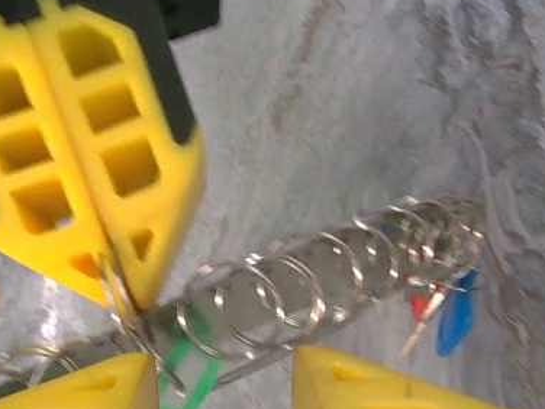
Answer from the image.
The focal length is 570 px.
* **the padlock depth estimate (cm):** Not in view
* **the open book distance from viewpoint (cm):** No open book in view
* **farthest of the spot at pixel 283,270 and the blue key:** blue key
